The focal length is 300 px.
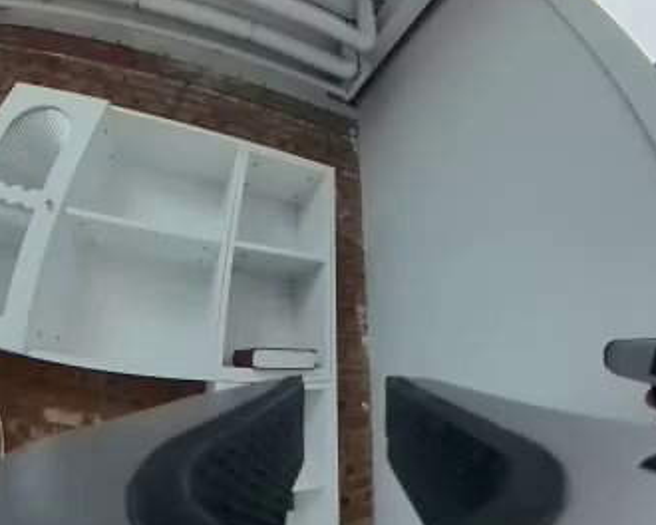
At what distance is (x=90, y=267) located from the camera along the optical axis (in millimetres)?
764

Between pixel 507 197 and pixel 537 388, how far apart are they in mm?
499

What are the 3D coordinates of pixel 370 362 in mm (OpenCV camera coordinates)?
(166, 400, 1163)

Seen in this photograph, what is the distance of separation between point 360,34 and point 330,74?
11.09 inches

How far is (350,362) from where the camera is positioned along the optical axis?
1.131 meters

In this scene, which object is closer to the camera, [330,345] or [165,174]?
[330,345]

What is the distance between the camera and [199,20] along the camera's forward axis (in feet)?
3.127

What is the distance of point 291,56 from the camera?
1.134 metres

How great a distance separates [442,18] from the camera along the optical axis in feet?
3.399

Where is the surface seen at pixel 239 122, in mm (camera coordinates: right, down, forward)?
(-403, -620, 1231)

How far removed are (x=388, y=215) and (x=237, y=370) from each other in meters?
0.834

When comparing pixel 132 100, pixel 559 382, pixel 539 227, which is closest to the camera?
pixel 559 382

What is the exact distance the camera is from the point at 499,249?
741 mm

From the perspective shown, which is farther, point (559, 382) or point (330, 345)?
point (330, 345)

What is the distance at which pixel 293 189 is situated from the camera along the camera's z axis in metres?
1.052

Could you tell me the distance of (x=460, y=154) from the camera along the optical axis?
90.4 centimetres

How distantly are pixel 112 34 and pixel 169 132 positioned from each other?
93.3cm

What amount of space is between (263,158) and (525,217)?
77.0 cm

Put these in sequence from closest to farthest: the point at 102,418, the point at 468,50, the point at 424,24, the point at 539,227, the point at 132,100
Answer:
the point at 539,227, the point at 102,418, the point at 468,50, the point at 132,100, the point at 424,24

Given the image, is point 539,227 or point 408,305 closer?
point 539,227

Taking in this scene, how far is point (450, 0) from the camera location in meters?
0.997

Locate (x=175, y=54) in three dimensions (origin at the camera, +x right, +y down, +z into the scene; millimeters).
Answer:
(-753, -982, 1172)

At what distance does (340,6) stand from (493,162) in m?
1.207
